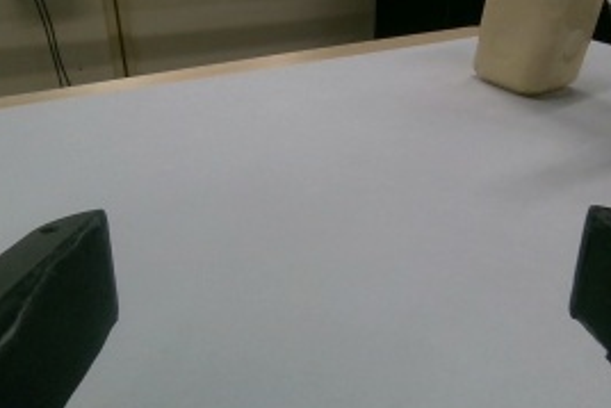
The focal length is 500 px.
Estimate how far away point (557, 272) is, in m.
0.253
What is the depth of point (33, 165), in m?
0.330
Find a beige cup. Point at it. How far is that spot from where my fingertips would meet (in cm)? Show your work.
Where the fingertips would meet: pixel (336, 229), depth ≈ 11.4 cm
Beige cup: pixel (543, 1), depth ≈ 41.9 cm
Forward = object depth - fingertip depth = 41.9 - 11.4 = 30.5 cm
Right of the fingertips ≈ 20.3 cm
Down from the fingertips ≈ -17.4 cm
Straight-line distance = sqrt(forward^2 + right^2 + down^2) = sqrt(30.5^2 + 20.3^2 + (-17.4)^2) = 40.6 cm
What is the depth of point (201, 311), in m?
0.223
